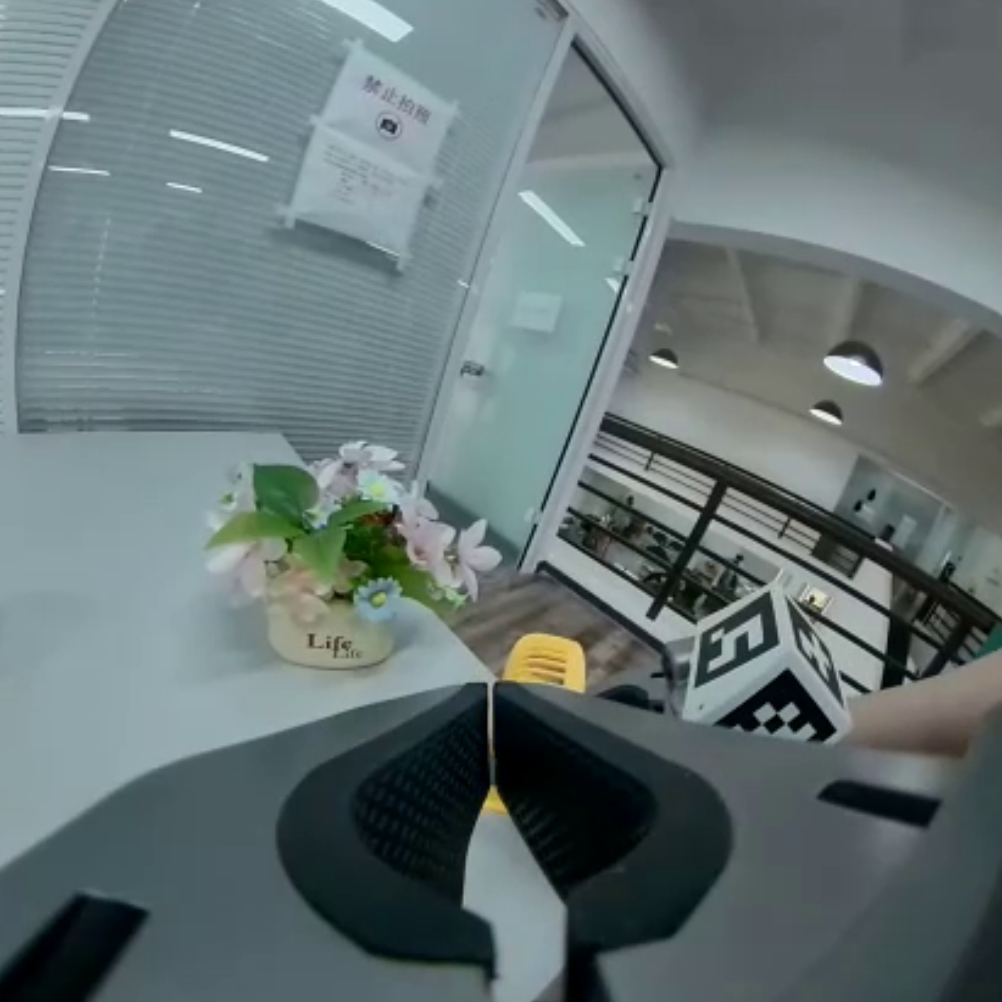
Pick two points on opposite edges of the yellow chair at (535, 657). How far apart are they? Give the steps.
Actual span: about 4.6 cm
Edge pixels: (508, 654), (586, 665)
Apparent span = sqrt((586 - 508)^2 + (665 - 654)^2) = 79 px
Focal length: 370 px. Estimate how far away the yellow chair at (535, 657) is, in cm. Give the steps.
Depth = focal length * actual span / apparent span = 370 * 4.6 / 79 = 21.5 cm
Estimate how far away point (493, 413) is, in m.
2.111
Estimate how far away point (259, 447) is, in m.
0.709
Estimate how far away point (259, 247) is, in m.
0.613
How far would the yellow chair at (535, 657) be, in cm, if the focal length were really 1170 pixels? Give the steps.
Depth = focal length * actual span / apparent span = 1170 * 4.6 / 79 = 68.1 cm
